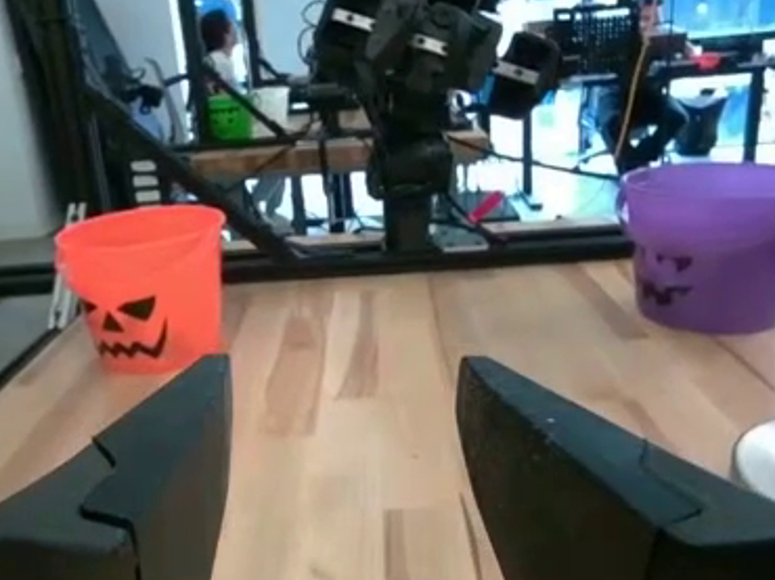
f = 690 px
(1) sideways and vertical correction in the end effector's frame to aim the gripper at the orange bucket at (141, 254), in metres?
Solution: Aligning the claw with the orange bucket at (141, 254) in the gripper's frame takes 0.133 meters left and 0.113 meters down.
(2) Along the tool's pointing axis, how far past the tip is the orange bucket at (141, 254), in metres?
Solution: Along the gripper's pointing direction, the orange bucket lies ahead of the fingertips by 0.410 meters.
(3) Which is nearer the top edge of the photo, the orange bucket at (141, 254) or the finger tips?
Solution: The orange bucket at (141, 254) is closer to the top edge than the finger tips.
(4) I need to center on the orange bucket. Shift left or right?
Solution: Relative to the end effector, the orange bucket falls on the left.
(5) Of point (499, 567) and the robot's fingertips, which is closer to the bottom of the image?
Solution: Point (499, 567) is closer to the bottom edge than the robot's fingertips.
